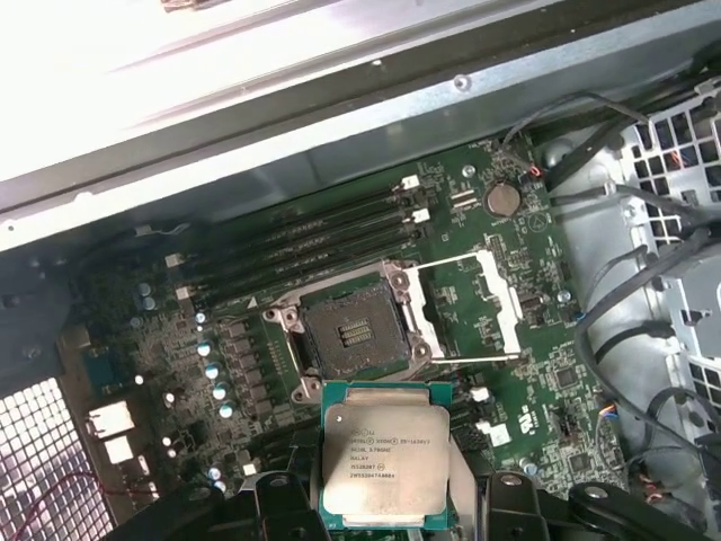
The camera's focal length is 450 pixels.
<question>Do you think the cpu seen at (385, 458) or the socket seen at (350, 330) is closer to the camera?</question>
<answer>the cpu</answer>
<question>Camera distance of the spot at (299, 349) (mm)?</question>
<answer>roughly 284 millimetres</answer>
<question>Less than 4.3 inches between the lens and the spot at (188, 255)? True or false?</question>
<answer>false</answer>
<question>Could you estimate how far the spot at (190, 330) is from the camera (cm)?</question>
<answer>roughly 28.4 centimetres</answer>
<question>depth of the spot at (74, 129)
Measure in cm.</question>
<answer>roughly 29.1 centimetres</answer>
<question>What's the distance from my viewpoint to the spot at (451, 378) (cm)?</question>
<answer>roughly 28.5 centimetres</answer>
